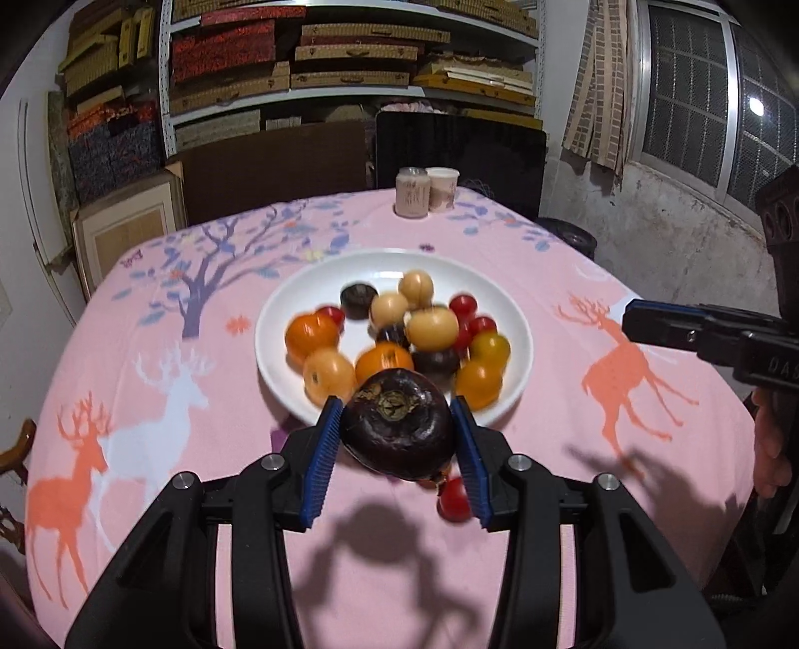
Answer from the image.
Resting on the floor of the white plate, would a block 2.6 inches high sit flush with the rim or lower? no
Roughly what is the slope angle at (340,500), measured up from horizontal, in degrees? 0°
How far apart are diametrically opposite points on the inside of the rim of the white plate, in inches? 9.8 inches
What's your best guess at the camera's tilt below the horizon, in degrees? 41°
